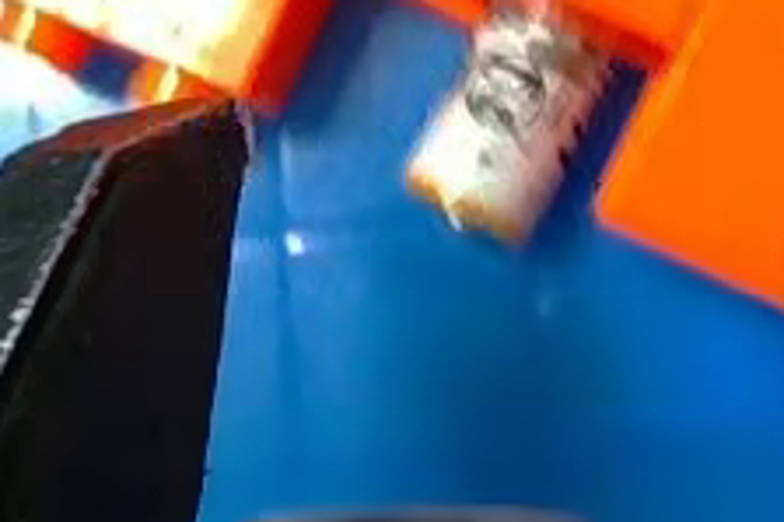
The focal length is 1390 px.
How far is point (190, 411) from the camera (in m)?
0.089
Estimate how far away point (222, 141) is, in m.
0.104
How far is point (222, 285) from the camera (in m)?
0.101
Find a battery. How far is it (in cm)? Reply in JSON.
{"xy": [502, 106], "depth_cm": 11.7}
